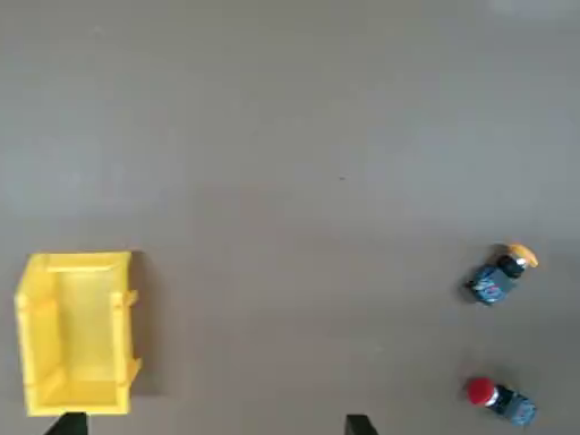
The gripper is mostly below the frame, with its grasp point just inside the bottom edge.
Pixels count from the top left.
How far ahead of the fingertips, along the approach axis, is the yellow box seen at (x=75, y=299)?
387 millimeters
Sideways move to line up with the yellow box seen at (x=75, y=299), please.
left: 206 millimeters
